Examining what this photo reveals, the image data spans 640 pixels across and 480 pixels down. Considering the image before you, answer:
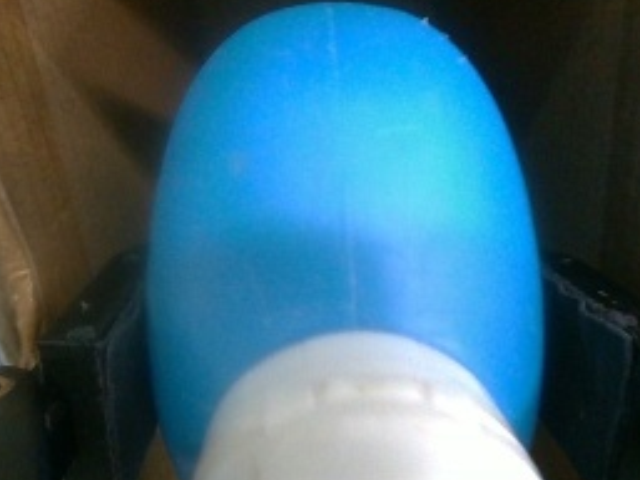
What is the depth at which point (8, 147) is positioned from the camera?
2.96 inches

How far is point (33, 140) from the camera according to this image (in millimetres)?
82

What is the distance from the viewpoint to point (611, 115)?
95 millimetres

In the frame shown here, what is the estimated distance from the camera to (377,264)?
0.07 meters

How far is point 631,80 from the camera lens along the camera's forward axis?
90 mm

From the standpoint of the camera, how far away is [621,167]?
80 mm

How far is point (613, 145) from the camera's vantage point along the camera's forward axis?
90 mm

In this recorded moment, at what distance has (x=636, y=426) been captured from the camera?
0.230ft
